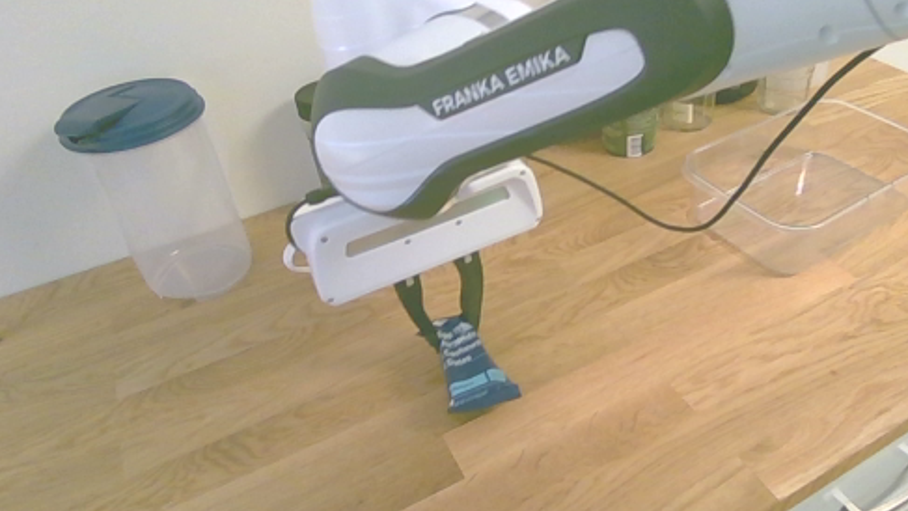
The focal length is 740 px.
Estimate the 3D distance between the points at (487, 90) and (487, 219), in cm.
26.7
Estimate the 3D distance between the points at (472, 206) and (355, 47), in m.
0.170
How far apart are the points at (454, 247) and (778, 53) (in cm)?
35.0
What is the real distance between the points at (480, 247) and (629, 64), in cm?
32.7
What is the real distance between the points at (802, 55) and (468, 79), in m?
0.157
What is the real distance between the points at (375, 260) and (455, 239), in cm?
6.8
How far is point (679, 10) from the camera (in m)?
0.307
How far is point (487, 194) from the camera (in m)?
0.609
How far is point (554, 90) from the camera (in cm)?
34.6
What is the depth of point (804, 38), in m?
0.323
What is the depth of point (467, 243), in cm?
61.8
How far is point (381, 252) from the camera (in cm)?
58.2
